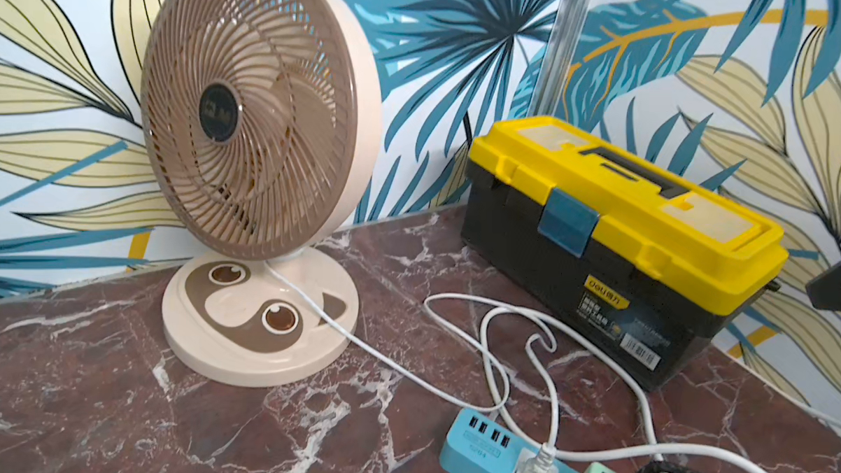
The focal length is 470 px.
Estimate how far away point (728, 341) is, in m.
0.676
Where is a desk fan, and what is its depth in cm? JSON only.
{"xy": [262, 85], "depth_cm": 36.2}
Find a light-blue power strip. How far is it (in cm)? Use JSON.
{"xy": [481, 452], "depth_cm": 41.3}
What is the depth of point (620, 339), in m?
0.552
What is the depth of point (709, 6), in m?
0.631
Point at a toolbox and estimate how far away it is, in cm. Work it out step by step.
Pixel: (634, 250)
Endpoints: (491, 127), (728, 320)
Span in pixels = sqrt((728 - 491)^2 + (320 - 127)^2) = 306 px
True span: about 33.7 cm
Depth = focal length * true span / span in pixels = 470 * 33.7 / 306 = 51.8 cm
